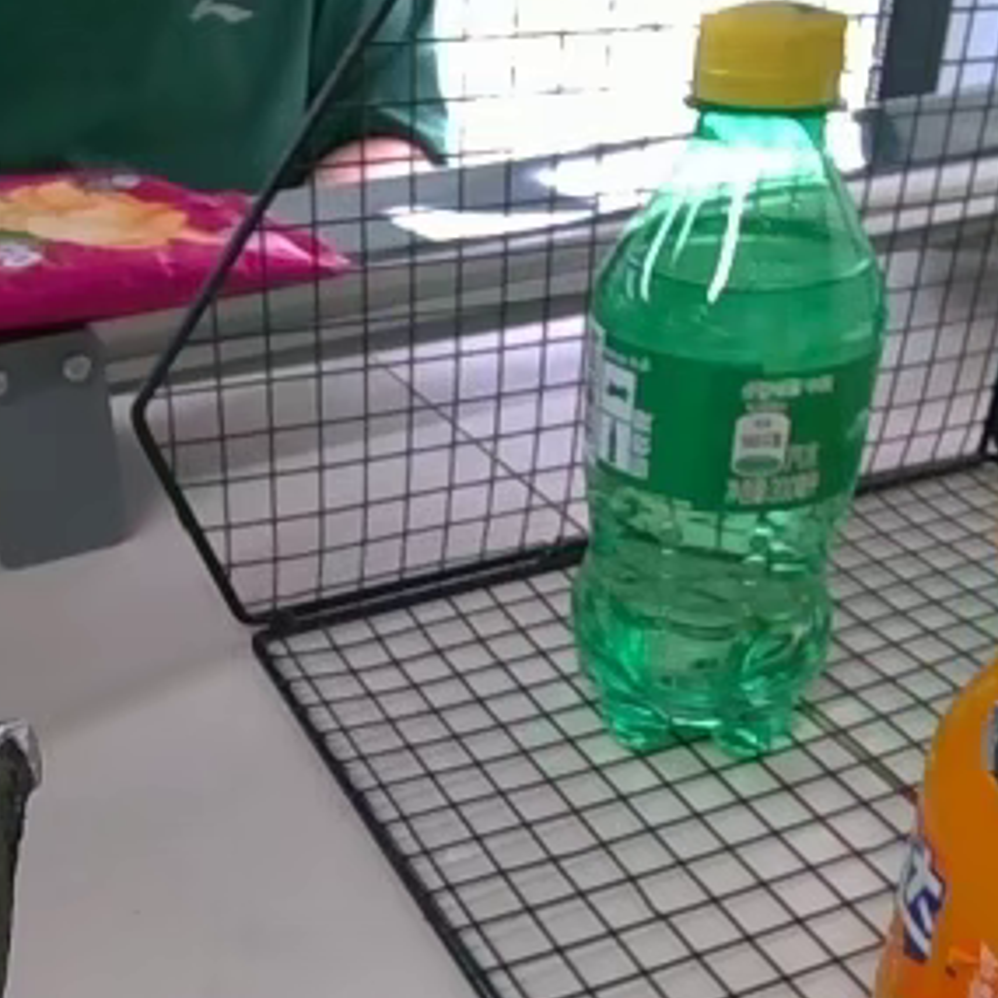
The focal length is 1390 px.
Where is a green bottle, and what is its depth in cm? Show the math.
Pixel: (737, 295)
Edges: (711, 738), (758, 4)
Size in the image = √((758 - 711)² + (738 - 4)²) = 736 px
Physical size ≈ 16.5 cm
Depth = focal length × physical size / size in the image = 1390 × 16.5 / 736 = 31.2 cm
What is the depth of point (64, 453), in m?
0.433
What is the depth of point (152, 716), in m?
0.373
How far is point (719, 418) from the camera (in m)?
0.301
